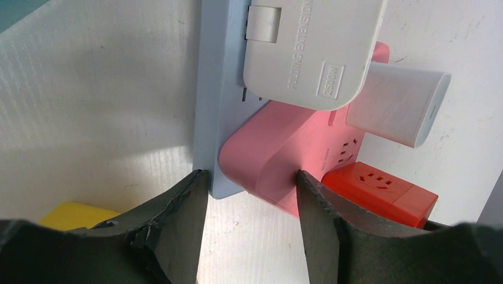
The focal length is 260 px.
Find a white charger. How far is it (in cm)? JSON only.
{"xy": [311, 36], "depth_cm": 11.3}
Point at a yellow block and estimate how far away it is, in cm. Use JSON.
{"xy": [74, 215], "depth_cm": 15.5}
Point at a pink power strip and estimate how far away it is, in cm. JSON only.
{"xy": [292, 138], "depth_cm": 14.0}
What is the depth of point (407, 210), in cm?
15.6
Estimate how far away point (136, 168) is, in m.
0.176
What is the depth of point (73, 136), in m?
0.154
